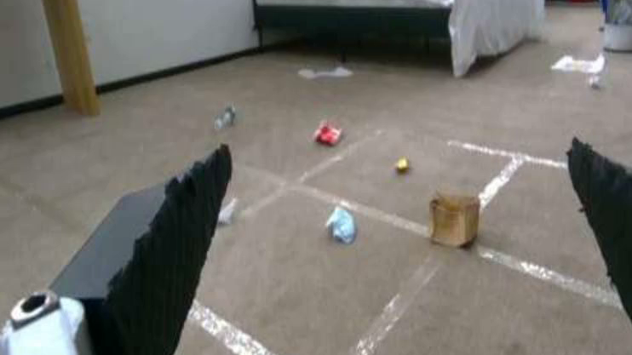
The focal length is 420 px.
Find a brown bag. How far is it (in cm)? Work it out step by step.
Location: (454, 212)
Opposite edges: (431, 218), (478, 222)
Size in the image = √((478 − 431)² + (222 − 218)²) = 47 px
True size ≈ 12.7 cm
Depth = focal length × true size / size in the image = 420 × 12.7 / 47 = 113.5 cm
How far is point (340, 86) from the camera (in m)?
2.645
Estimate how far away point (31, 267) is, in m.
1.121
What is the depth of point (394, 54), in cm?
340.8
